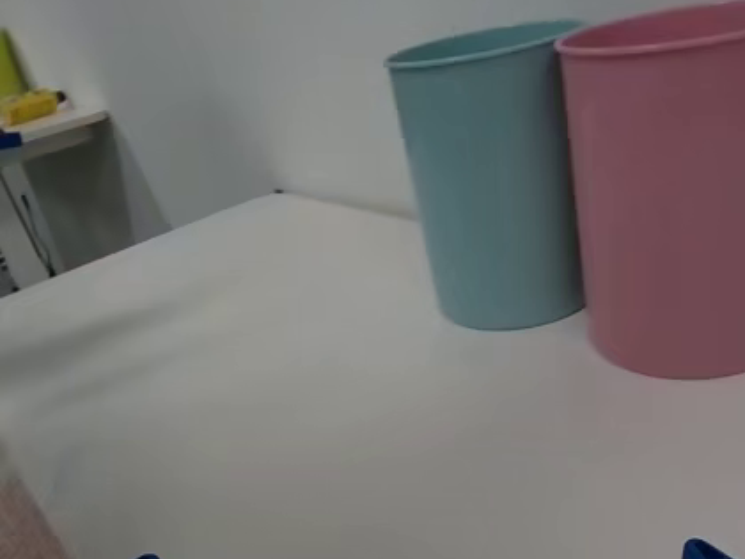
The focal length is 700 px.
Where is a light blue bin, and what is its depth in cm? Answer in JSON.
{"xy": [486, 142], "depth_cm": 50.9}
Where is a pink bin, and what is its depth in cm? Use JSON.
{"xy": [692, 162], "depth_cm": 40.6}
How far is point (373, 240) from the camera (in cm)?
84.6
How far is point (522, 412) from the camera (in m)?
0.486
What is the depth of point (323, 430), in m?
0.514
